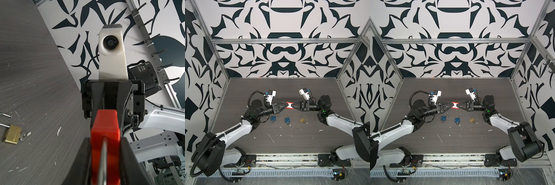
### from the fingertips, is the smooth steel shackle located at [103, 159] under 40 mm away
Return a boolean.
True

